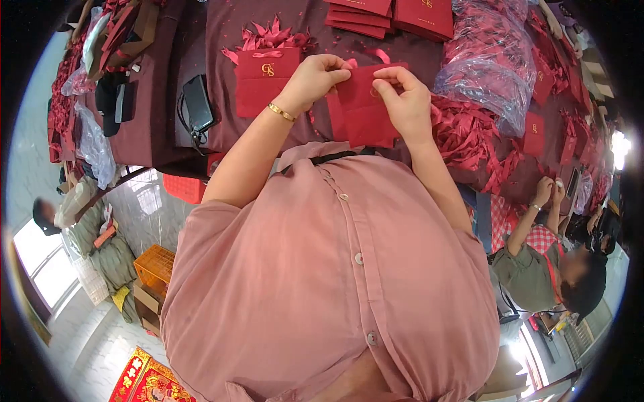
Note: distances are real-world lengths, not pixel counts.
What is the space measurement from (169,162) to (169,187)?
0.510 m

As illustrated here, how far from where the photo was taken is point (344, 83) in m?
0.292

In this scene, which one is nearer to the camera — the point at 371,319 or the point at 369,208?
the point at 371,319

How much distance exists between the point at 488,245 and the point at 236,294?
101.4 centimetres

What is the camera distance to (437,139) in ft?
1.415

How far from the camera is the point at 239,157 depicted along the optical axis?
26.4cm

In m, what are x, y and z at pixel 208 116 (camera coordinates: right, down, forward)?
(-0.303, -0.225, 0.456)

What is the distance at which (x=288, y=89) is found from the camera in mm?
248

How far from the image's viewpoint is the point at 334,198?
22.2cm

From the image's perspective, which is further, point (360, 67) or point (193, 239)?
point (360, 67)

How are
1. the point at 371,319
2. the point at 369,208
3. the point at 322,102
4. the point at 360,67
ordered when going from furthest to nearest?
the point at 322,102 → the point at 360,67 → the point at 369,208 → the point at 371,319

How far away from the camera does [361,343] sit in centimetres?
12.7

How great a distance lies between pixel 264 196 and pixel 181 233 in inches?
5.27

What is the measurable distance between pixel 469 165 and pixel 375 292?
472mm

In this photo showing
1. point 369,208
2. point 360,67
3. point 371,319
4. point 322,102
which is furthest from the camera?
point 322,102

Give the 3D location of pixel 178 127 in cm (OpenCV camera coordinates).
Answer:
(-44.1, -22.5, 48.8)

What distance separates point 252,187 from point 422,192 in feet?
0.795

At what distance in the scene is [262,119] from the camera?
255mm

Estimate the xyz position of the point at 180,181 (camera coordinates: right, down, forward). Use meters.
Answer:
(-0.753, -0.101, 0.909)

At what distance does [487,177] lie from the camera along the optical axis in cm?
47.0

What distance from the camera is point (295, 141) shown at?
48.4 cm

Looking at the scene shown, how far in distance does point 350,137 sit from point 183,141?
19.83 inches
